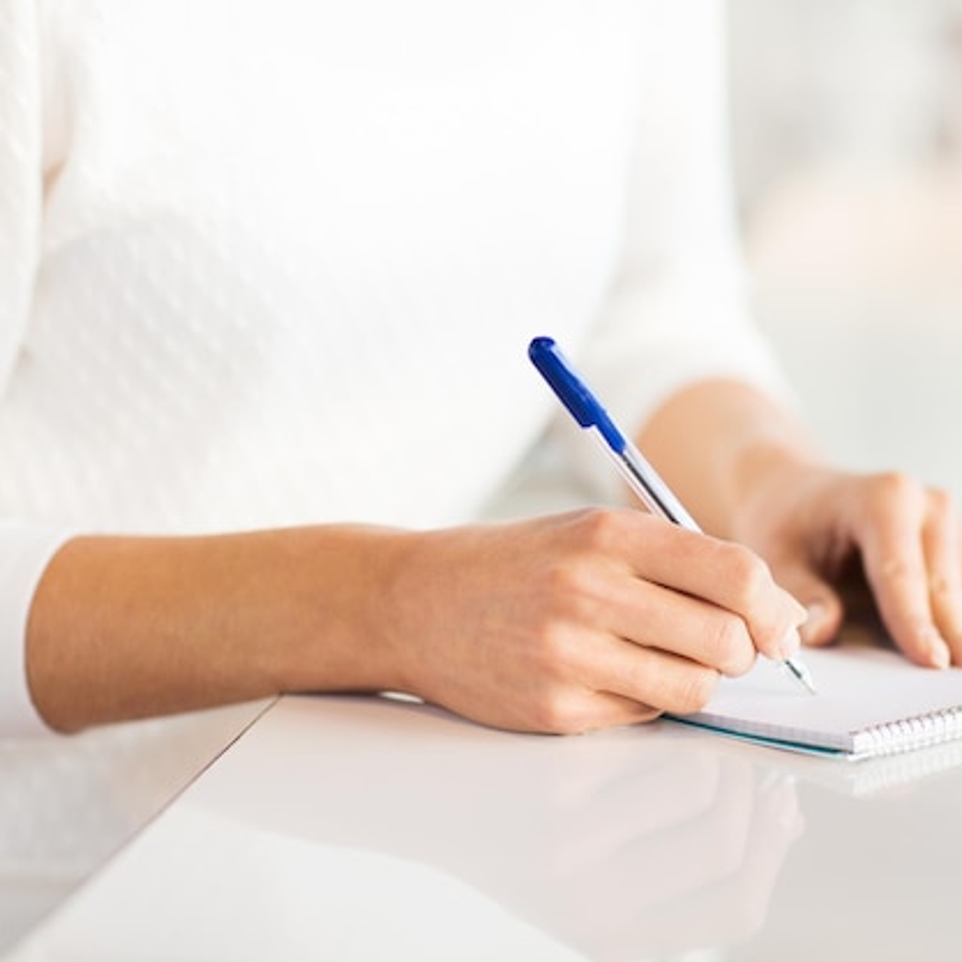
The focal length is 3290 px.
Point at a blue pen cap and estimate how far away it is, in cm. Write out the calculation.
Position in the image: (573, 391)
Edges: (531, 340), (621, 451)
Size in the image = √((621 - 531)² + (451 - 340)²) = 143 px
Real size ≈ 4.5 cm
Distance = focal length × real size / size in the image = 3290 × 4.5 / 143 = 103.5 cm
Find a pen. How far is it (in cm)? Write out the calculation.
Position in the image: (619, 448)
Edges: (531, 342), (813, 693)
Size in the image = √((813 - 531)² + (693 - 342)²) = 450 px
Real size ≈ 14.1 cm
Distance = focal length × real size / size in the image = 3290 × 14.1 / 450 = 103.1 cm
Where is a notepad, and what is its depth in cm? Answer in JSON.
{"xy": [875, 702], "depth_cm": 105.4}
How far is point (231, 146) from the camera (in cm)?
119.2
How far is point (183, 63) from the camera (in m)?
1.176
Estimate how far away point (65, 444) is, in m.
1.211
